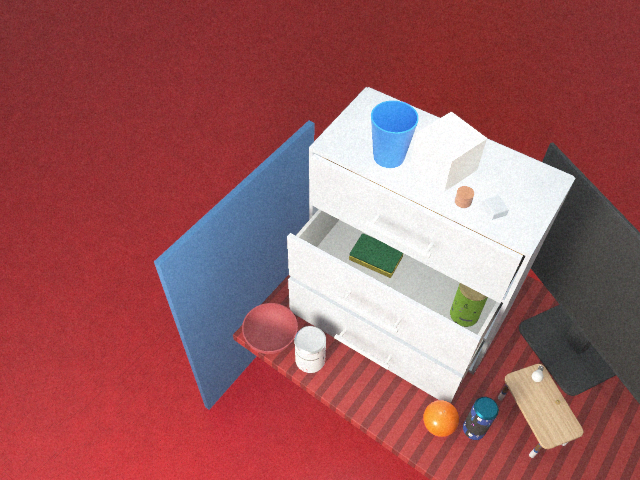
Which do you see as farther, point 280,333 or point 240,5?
point 240,5

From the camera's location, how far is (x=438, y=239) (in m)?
1.25

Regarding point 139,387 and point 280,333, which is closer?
point 280,333

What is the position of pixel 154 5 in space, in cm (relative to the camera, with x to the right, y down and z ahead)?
(-100.7, -142.7, 384.9)

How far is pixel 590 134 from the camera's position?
322.4cm

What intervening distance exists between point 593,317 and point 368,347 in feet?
1.71

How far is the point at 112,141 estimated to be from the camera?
10.358 feet

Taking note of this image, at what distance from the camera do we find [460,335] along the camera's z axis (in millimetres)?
1261

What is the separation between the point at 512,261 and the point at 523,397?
41.3cm

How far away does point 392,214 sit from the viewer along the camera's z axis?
1.28 m

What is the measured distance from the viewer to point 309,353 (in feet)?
4.81

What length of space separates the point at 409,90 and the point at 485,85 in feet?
1.38

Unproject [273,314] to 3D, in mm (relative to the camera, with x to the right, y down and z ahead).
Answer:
(-120, 192, 1626)

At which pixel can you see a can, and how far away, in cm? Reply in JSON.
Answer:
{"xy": [467, 306], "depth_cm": 135.9}

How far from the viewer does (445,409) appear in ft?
4.67

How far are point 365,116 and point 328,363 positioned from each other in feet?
2.01

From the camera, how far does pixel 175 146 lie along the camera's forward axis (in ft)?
10.31

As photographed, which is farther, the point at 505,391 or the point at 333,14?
the point at 333,14
